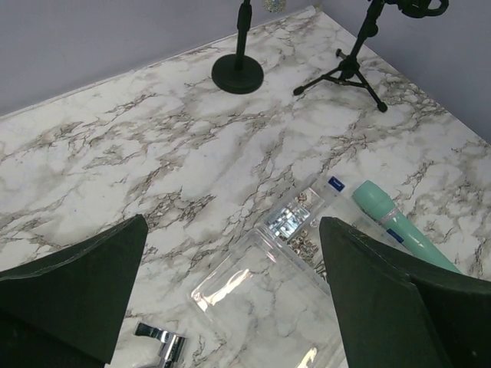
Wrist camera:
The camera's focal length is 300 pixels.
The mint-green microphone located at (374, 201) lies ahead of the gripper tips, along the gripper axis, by 0.211 m.
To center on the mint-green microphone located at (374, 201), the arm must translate right.
